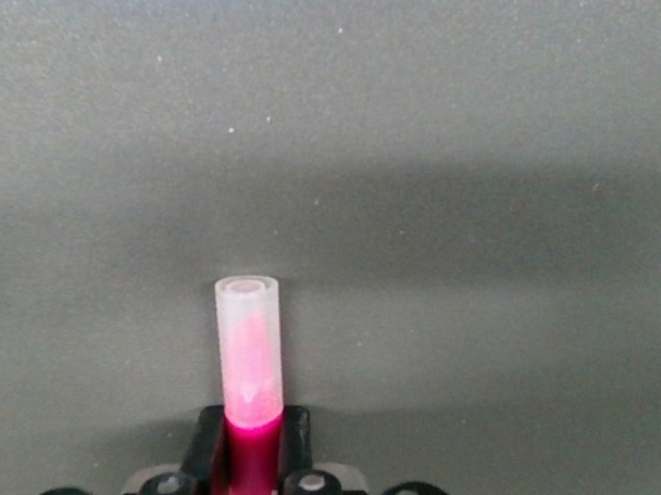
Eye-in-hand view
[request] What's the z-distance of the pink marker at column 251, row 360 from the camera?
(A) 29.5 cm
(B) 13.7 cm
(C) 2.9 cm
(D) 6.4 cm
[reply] B
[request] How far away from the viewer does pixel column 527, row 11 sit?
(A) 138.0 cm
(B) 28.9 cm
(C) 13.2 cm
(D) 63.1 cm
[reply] C
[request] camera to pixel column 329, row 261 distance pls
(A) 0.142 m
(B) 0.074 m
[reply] A
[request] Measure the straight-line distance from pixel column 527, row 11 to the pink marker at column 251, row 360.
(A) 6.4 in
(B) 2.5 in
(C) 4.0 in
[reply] C
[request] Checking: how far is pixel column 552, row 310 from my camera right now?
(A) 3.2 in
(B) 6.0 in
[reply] B
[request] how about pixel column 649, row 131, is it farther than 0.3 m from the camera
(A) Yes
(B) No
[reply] B
